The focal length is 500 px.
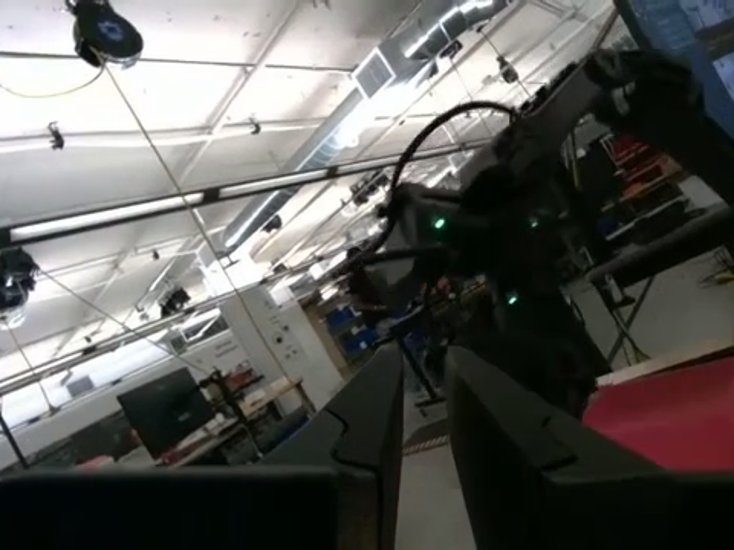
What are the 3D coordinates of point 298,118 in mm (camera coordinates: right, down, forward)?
(-602, -1391, 4424)

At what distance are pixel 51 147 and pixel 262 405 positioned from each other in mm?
2646

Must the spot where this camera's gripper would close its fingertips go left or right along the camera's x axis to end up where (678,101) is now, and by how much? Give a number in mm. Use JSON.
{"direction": "right", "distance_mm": 301}

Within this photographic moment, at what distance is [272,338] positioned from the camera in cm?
538.8

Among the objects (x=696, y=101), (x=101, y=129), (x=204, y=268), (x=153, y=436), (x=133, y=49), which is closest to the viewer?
(x=696, y=101)

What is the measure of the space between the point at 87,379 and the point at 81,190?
6.711 feet

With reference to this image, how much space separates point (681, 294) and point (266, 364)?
12.874 feet

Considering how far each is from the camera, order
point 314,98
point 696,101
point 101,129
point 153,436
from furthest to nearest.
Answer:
point 314,98
point 101,129
point 153,436
point 696,101

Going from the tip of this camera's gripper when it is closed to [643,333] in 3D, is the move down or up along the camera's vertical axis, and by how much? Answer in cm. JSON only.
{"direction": "down", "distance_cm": 40.6}

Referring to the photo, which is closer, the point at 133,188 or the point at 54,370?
the point at 133,188

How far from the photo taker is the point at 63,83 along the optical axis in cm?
269.5

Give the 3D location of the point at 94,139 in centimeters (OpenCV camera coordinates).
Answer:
(-173.7, -86.1, 318.3)

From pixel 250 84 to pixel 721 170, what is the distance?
11.789 feet

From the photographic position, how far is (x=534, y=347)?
29.3 cm

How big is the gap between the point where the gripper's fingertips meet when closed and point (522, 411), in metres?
0.038

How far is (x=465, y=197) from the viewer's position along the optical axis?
375mm

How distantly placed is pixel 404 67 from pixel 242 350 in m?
3.242

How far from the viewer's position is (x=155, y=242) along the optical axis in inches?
197.88

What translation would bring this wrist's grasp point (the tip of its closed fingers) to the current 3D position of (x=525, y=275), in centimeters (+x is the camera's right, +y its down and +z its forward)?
(10.2, -1.9, 24.8)

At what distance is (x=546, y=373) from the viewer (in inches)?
11.39

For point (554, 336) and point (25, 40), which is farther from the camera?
point (25, 40)

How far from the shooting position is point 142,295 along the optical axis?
520.0 centimetres

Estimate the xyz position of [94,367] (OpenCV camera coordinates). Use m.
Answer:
(-2.617, 0.888, 4.781)

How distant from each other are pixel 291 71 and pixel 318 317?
268.5cm

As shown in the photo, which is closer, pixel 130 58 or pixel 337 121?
pixel 130 58

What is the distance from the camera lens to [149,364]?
4.980 meters

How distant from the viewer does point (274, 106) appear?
406.0cm
